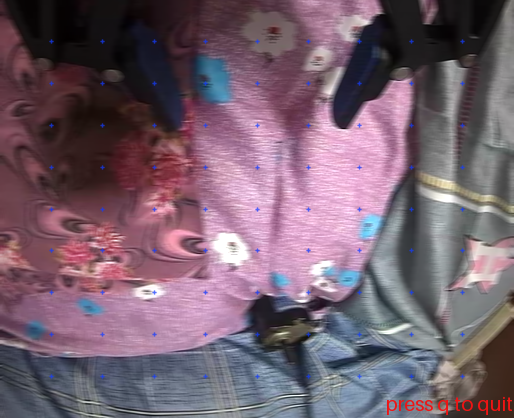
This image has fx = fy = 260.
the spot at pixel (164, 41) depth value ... 0.088 m
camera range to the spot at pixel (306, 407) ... 0.200 m
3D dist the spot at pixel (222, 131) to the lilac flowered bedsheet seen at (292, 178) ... 0.048 m
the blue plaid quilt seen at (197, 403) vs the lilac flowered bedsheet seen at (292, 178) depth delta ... 0.049 m
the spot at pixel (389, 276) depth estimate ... 0.191 m
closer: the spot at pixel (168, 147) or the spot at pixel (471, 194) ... the spot at pixel (168, 147)
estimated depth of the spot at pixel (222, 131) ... 0.122 m
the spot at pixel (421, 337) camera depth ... 0.215 m
